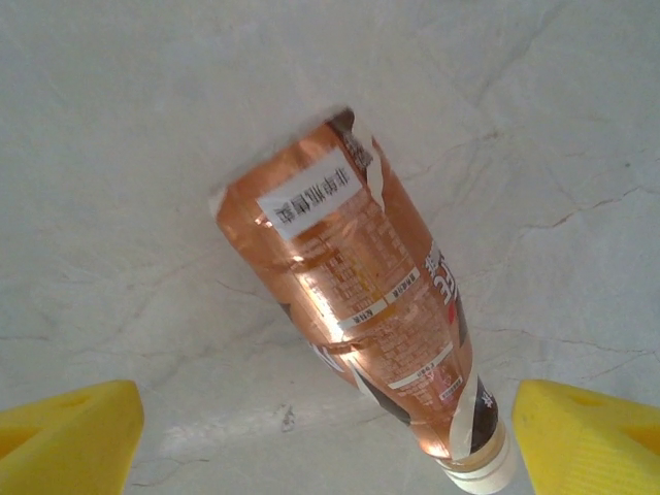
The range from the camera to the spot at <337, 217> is 11 centimetres.
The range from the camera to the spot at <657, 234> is 20 centimetres.
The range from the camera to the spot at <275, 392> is 18 centimetres.
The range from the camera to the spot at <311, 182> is 11 centimetres.
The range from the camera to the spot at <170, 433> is 17 centimetres.
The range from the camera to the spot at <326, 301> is 12 centimetres.
